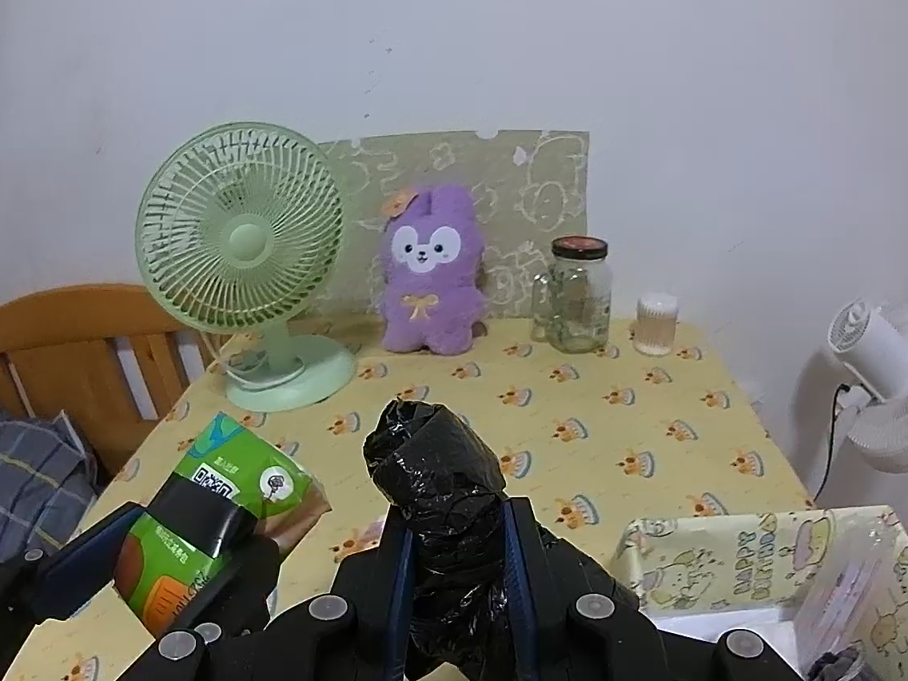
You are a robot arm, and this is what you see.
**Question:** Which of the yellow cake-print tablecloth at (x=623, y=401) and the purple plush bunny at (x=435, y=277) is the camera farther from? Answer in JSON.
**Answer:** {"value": "purple plush bunny"}

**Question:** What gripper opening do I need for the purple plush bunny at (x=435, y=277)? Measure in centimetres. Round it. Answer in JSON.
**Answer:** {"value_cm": 12}

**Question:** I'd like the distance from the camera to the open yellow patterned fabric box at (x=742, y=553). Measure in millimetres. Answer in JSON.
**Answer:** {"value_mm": 244}

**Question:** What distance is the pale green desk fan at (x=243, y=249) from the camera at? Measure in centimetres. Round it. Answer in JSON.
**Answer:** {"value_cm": 41}

